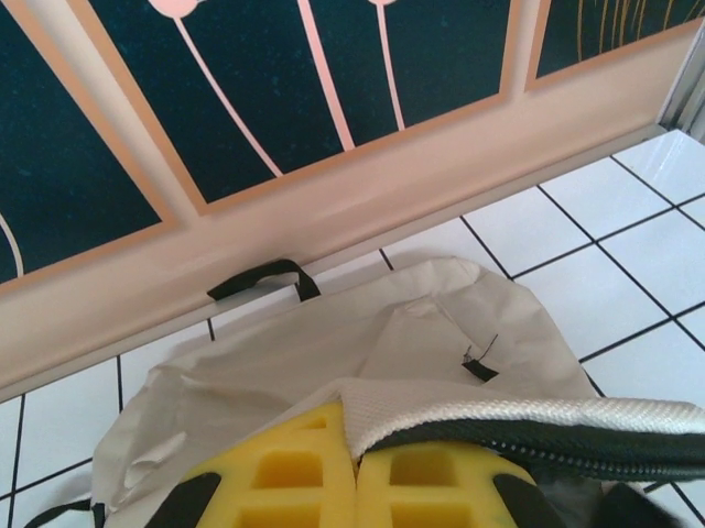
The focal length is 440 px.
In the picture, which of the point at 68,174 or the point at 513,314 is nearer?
the point at 68,174

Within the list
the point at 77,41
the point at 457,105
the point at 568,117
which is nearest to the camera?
the point at 77,41

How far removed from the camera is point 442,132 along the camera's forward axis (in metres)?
0.446

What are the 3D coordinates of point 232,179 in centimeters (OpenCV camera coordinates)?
(-10.6, -7.8, 39.3)

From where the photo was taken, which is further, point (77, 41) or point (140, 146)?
point (140, 146)

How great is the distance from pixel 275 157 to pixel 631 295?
354 mm

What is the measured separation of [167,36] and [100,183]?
131 millimetres

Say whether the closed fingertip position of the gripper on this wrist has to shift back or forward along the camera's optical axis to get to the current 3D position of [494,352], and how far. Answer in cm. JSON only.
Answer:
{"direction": "forward", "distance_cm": 27.9}

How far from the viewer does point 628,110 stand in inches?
20.87

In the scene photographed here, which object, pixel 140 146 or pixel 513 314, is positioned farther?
pixel 513 314

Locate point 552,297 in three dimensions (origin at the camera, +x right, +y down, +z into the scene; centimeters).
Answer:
(19.4, 3.0, 41.6)

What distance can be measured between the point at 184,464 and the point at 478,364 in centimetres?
25.5

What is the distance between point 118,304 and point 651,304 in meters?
0.520

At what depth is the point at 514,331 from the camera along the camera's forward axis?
0.382 metres

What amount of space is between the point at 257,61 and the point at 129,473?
13.64 inches

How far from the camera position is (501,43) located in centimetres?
39.5

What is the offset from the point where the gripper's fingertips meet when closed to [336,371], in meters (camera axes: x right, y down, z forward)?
(-0.014, 0.059, 0.294)

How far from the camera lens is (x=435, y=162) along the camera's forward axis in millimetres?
473

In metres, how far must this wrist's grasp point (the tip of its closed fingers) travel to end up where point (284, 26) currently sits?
0.309

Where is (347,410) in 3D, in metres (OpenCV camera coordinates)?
(-0.001, 0.026, 0.079)

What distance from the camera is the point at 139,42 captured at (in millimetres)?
289

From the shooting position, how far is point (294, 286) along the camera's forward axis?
0.471 metres

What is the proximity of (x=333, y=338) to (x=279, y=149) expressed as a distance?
0.180 meters

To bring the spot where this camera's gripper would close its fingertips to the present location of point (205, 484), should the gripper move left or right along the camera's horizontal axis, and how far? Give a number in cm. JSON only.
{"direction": "left", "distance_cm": 2.2}

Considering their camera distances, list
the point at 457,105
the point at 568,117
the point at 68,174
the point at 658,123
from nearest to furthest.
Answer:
the point at 68,174
the point at 457,105
the point at 568,117
the point at 658,123

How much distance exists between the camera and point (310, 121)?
1.249ft

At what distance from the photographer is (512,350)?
372mm
